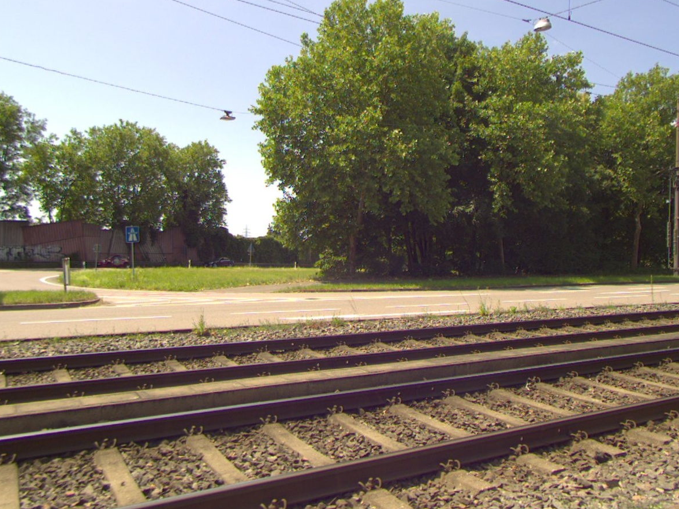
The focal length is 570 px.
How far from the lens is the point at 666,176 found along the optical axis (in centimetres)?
4408

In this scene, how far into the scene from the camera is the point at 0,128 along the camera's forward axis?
172 feet

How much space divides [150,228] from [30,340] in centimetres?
6596

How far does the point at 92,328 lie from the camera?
970 centimetres

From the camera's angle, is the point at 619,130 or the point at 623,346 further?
the point at 619,130

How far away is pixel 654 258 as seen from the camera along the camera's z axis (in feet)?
167

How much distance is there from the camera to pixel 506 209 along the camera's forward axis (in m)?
39.3

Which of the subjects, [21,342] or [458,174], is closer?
[21,342]

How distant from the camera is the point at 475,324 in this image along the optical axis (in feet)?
34.4

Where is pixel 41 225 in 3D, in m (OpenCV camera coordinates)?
(-31.60, -2.94, 58.71)

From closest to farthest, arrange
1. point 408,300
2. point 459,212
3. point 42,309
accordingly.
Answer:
point 42,309 < point 408,300 < point 459,212

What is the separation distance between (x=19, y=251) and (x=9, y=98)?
47.4 ft

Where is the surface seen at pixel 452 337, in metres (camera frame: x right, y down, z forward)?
(1.88, 1.32, 9.60)

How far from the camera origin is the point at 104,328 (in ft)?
31.6

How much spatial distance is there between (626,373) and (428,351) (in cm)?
239

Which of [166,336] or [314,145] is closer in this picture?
[166,336]

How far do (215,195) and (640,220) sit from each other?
173ft

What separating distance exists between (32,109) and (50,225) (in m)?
11.8

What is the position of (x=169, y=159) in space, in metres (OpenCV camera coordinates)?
(-22.80, -12.16, 74.57)

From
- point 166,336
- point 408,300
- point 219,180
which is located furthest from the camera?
point 219,180

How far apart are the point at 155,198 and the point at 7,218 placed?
17.2 metres

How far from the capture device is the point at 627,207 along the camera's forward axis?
166ft

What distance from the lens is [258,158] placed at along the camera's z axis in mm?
35844
